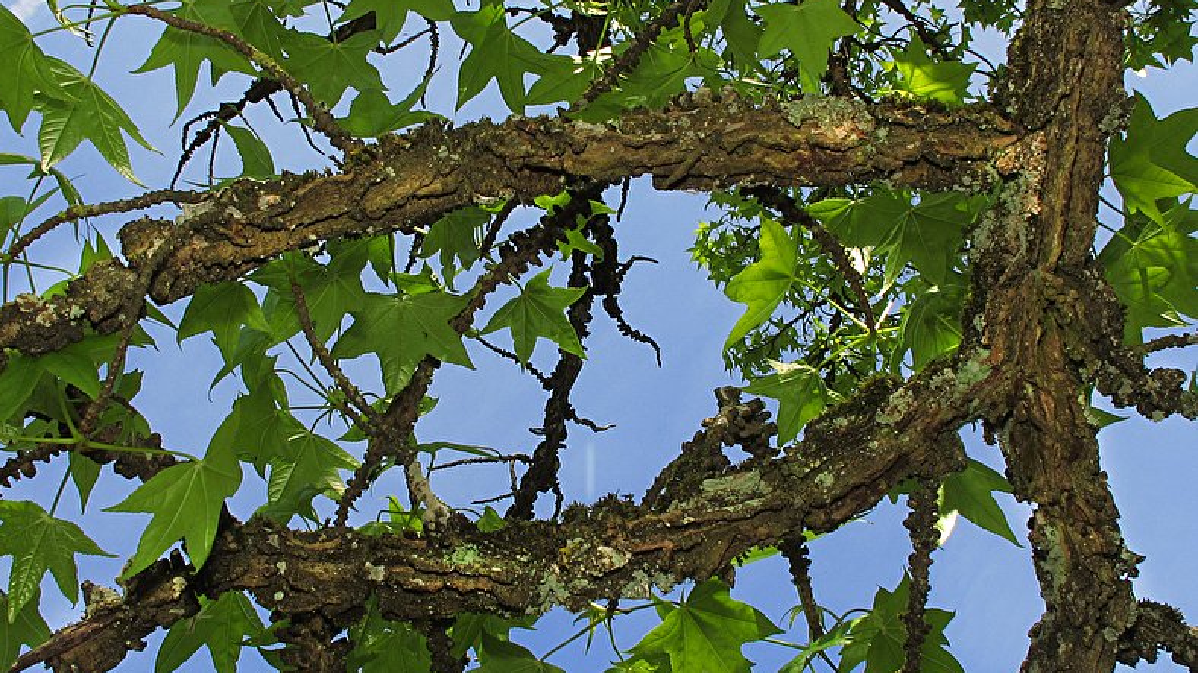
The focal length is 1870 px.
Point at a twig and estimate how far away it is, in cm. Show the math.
Position in the image: (266, 67)
Endpoints: (142, 3), (361, 143)
Span in the image = √((361 - 142)² + (143 - 3)²) = 260 px
Real span ≈ 19.1 cm
Depth = focal length × real span / span in the image = 1870 × 19.1 / 260 = 137.4 cm
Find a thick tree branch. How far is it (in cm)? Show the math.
Position in the image: (567, 546)
Endpoints: (20, 660), (978, 409)
Span in the image = √((978 - 20)² + (660 - 409)²) = 990 px
Real span ≈ 75.2 cm
Depth = focal length × real span / span in the image = 1870 × 75.2 / 990 = 142.0 cm
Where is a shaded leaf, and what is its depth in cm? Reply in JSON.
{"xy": [32, 550], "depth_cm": 141.4}
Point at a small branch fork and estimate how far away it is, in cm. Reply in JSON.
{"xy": [911, 614], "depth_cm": 144.3}
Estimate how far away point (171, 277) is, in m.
1.381
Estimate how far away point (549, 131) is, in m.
1.415
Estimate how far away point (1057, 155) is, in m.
1.449
